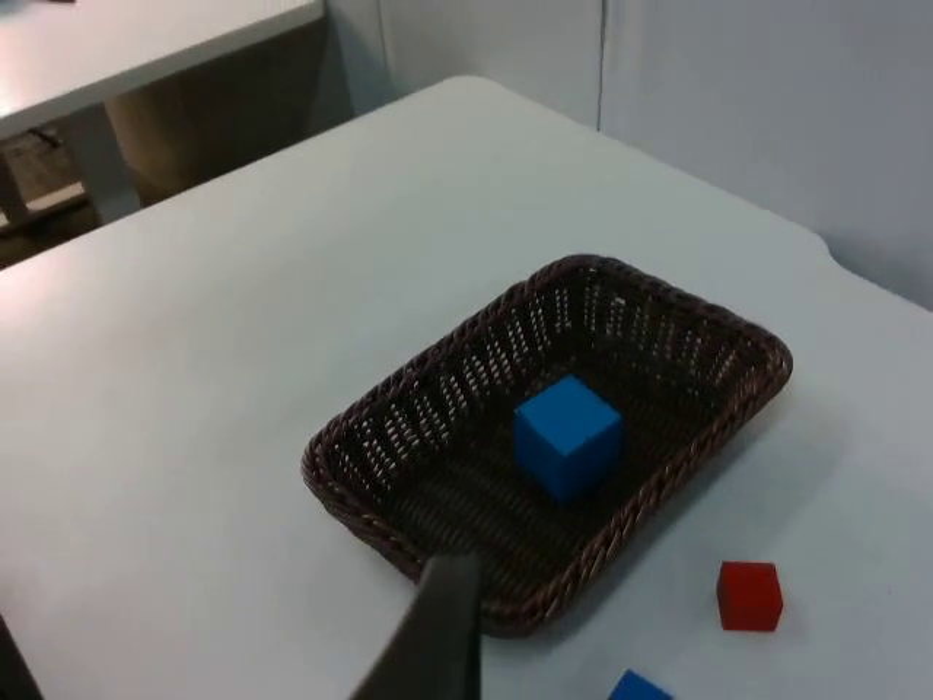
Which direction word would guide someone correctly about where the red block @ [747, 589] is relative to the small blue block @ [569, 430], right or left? Right.
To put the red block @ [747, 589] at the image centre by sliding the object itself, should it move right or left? Left.
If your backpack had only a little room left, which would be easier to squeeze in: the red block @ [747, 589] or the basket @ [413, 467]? The red block.
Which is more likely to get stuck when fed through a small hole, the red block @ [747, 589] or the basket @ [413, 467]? The basket.
